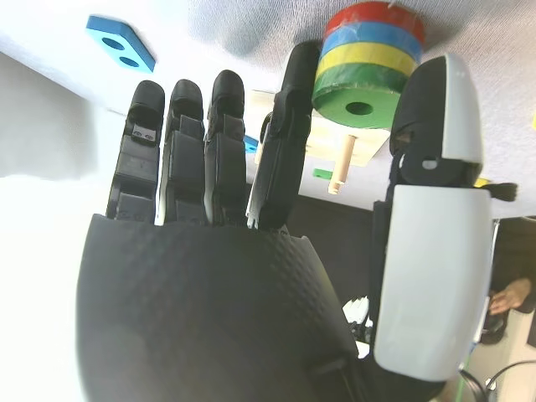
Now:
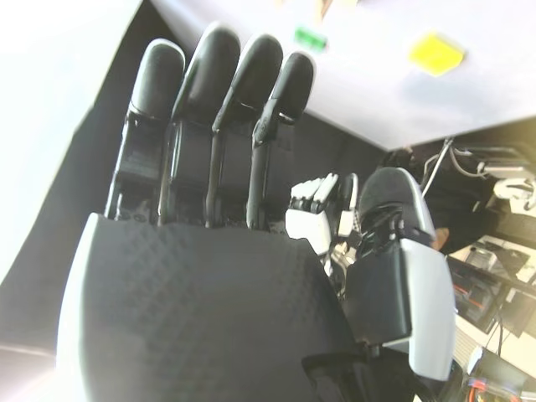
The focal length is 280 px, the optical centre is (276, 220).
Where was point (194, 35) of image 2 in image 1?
hidden
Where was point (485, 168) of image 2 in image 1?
out of view
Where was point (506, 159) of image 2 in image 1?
out of view
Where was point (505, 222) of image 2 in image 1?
out of view
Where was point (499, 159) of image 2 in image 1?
out of view
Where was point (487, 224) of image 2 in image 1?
out of view
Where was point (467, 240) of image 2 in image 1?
out of view
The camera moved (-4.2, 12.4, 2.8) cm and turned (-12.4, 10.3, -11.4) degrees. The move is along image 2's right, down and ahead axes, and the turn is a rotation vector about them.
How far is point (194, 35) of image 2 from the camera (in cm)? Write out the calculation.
In image 1: hidden, so can't triangulate
Estimated depth ≈ 66.7 cm
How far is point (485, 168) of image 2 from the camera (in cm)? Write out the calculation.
In image 1: out of view, so can't triangulate
Estimated depth ≈ 90.7 cm
